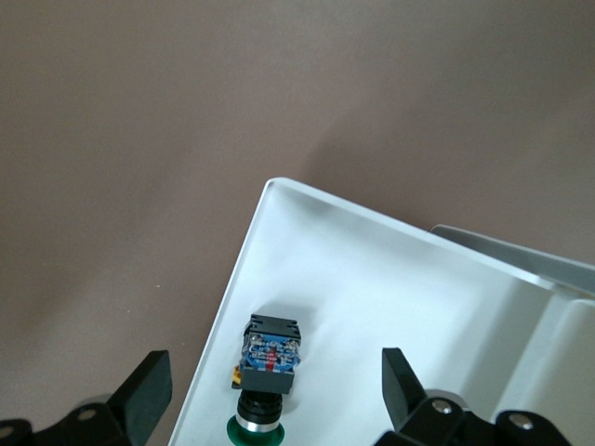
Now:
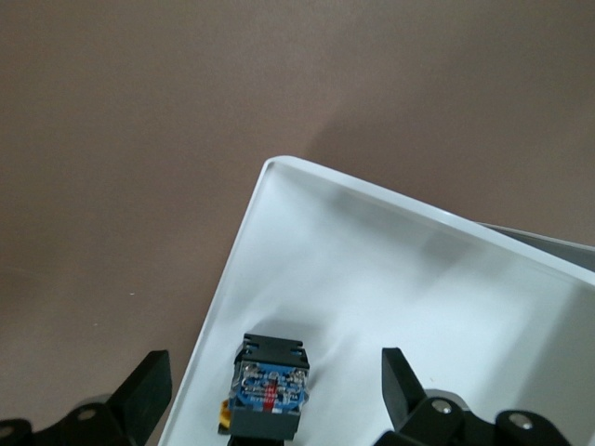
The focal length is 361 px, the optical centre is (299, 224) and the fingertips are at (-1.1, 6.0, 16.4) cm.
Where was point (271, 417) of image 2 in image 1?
[272, 375]
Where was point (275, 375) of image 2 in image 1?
[275, 343]
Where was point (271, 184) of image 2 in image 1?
[271, 198]
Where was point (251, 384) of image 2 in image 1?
[256, 350]
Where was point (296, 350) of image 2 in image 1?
[291, 326]
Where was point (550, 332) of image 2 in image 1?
[494, 312]
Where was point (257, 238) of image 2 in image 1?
[260, 242]
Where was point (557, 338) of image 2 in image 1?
[499, 317]
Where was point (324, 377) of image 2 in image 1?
[313, 346]
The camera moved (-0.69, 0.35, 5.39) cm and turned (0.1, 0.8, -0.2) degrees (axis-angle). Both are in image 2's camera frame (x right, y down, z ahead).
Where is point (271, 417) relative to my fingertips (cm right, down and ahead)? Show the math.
In image 1: (272, 375)
Lens distortion: small
Without the rotation = (272, 375) rotated by (-0.1, -0.8, 0.2) degrees = (266, 376)
Parallax in y = 376 - 417 = -41 px
Pixels from centre = 376 - 224 = 152 px
Depth = (focal length · move down - pixels from centre · move ahead) / parallax = (361 · 0.35 - 152 · 5.39) / (-41) = (126.35 - 819.28) / (-41) = -692.93 / (-41) = 16.9 cm
Right of the camera = (x - centre x) · depth / focal length = (271 - 299) · 16.9 / 361 = -1.3 cm
Down from the camera = (y - centre y) · depth / focal length = (417 - 224) · 16.9 / 361 = 9.0 cm
From the fingertips = (right, down, depth) - fingertips = (-1.3, 9.0, 16.9) - (-1.1, 6.0, 16.4) = (-0.2, 3.0, 0.5) cm
If I closed now, would that point be between the fingertips? no
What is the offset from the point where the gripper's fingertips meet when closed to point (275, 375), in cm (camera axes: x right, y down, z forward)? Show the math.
In image 1: (275, 343)
Lens distortion: small
Without the rotation = (275, 343) rotated by (-0.1, -0.8, 0.2) degrees = (269, 344)
Parallax in y = 344 - 375 = -31 px
Pixels from centre = 344 - 224 = 120 px
Depth = (focal length · move down - pixels from centre · move ahead) / parallax = (361 · 0.35 - 120 · 5.39) / (-31) = (126.35 - 646.8) / (-31) = -520.45 / (-31) = 16.8 cm
Right of the camera = (x - centre x) · depth / focal length = (275 - 299) · 16.8 / 361 = -1.1 cm
Down from the camera = (y - centre y) · depth / focal length = (375 - 224) · 16.8 / 361 = 7.0 cm
From the fingertips = (right, down, depth) - fingertips = (-1.1, 7.0, 16.8) - (-1.1, 6.0, 16.4) = (0.0, 1.0, 0.4) cm
If I closed now, would that point be between the fingertips? maybe
